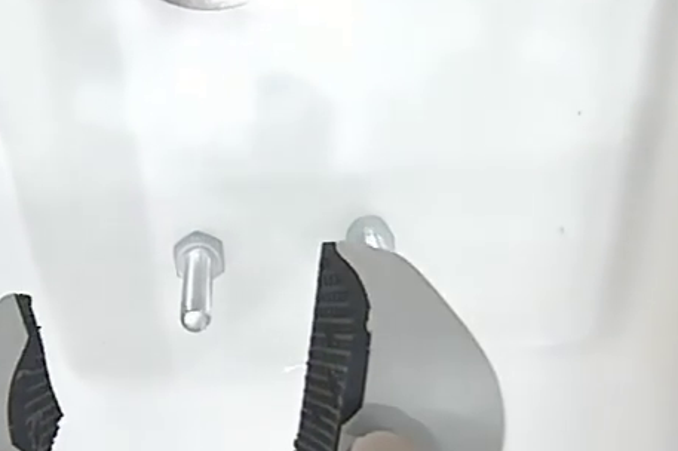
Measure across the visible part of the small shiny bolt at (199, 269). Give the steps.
Actual size ≈ 2.8 cm
Opposite edges: (199, 232), (199, 331)
Apparent size = 331 - 232 = 99 px
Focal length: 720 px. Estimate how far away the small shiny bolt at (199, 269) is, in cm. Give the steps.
Depth = focal length * actual size / apparent size = 720 * 2.8 / 99 = 20.4 cm
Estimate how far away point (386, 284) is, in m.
0.112
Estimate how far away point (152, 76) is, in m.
0.184
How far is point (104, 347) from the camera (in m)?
0.225
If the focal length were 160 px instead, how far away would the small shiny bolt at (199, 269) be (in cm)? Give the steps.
Depth = focal length * actual size / apparent size = 160 * 2.8 / 99 = 4.5 cm
